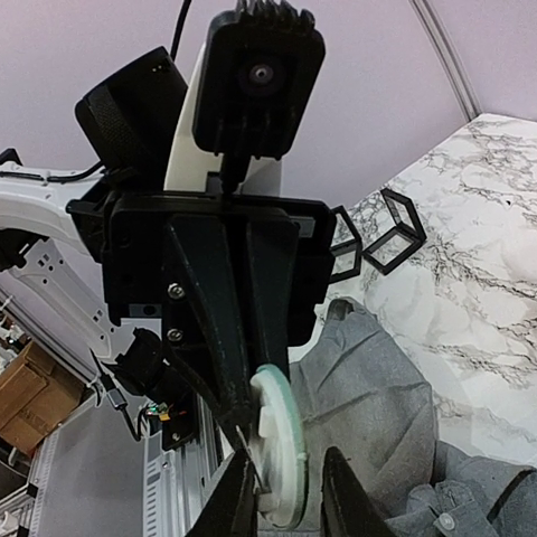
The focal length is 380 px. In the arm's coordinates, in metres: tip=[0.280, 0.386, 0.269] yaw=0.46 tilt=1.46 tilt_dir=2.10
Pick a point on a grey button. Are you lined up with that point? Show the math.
Grey button: pixel (445, 519)
Spot straight below the gripper: (287, 464)
Gap right in the image ≈ 0.011 m
Gap up in the image ≈ 0.017 m, ignoring height (the point only appears below the landing spot because of the viewpoint)
Image right, in the arm's axes = (cos(yaw), sin(yaw)) = (cos(0.46), sin(0.46)) = (0.896, 0.444)
Image up, in the arm's axes = (-sin(yaw), cos(yaw)) = (-0.444, 0.896)
Move = gap right × image right + gap up × image up = 0.011 × (0.896, 0.444) + 0.017 × (-0.444, 0.896) = (0.002, 0.020) m
Target = tip + move = (0.280, 0.386) + (0.002, 0.020) = (0.282, 0.406) m
Distance to move = √(0.002² + 0.020²) = 0.02010 m
Lined up (within 0.02 m)? 0.02010 ≥ 0.02, so no
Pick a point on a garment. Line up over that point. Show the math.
Garment: pixel (364, 397)
Spot straight below the gripper: (287, 464)
Gap right in the image ≈ -0.035 m, ignoring height (the point only appears right of the landing spot because of the viewpoint)
Gap up in the image ≈ 0.153 m
Image right, in the arm's axes = (cos(yaw), sin(yaw)) = (cos(0.46), sin(0.46)) = (0.896, 0.444)
Image up, in the arm's axes = (-sin(yaw), cos(yaw)) = (-0.444, 0.896)
Move = gap right × image right + gap up × image up = -0.035 × (0.896, 0.444) + 0.153 × (-0.444, 0.896) = (-0.099, 0.122) m
Target = tip + move = (0.280, 0.386) + (-0.099, 0.122) = (0.181, 0.508) m
Distance to move = √((-0.099)² + 0.122²) = 0.157 m
Lined up before moving (within 0.02 m)? 0.157 ≥ 0.02, so no
